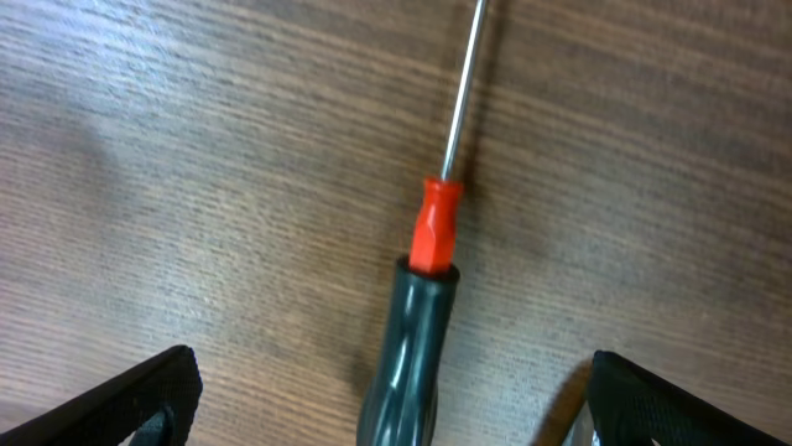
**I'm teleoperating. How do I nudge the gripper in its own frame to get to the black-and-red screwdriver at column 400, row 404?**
0.002 m to the right; 0.022 m down; 0.009 m forward

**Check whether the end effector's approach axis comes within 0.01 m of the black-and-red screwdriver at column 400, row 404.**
no

